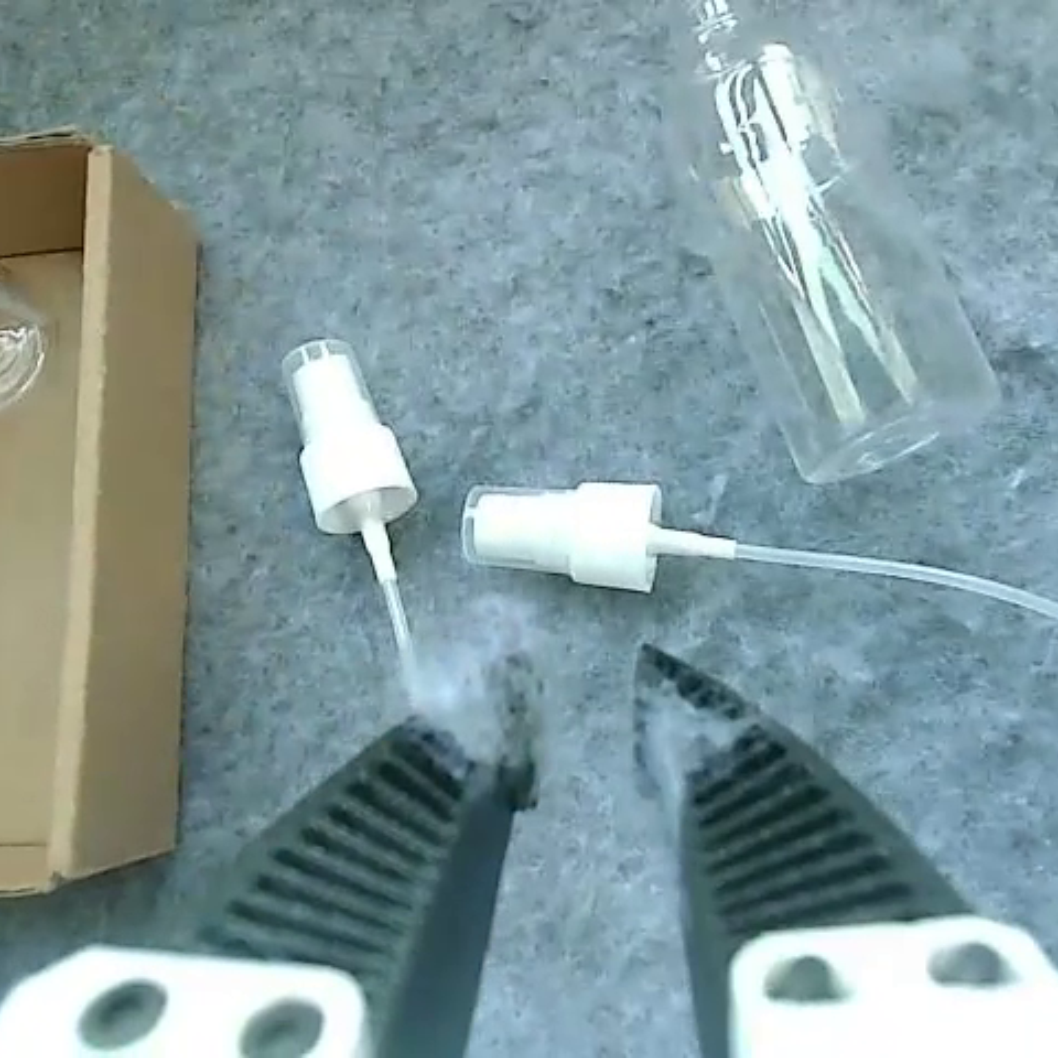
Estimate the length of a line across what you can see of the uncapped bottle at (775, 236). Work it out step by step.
Physical size ≈ 4.5 cm
Edge pixels: (712, 267), (893, 181)
Apparent size = sqrt((893 - 712)^2 + (267 - 181)^2) = 200 px
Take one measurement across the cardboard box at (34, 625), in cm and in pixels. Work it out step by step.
Physical size ≈ 15.5 cm
Edge pixels: (34, 137), (34, 891)
Apparent size = 891 - 137 = 754 px
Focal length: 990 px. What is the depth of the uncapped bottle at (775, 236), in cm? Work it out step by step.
Distance from the camera = focal length * physical size / apparent size = 990 * 4.5 / 200 = 22.3 cm
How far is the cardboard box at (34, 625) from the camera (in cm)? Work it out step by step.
Distance from the camera = focal length * physical size / apparent size = 990 * 15.5 / 754 = 20.4 cm
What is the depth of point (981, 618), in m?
0.209
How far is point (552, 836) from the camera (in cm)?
21.3
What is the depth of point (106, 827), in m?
0.196
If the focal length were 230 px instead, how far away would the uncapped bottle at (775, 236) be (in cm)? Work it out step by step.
Distance from the camera = focal length * physical size / apparent size = 230 * 4.5 / 200 = 5.2 cm
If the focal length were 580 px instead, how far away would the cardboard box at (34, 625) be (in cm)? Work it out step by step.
Distance from the camera = focal length * physical size / apparent size = 580 * 15.5 / 754 = 11.9 cm
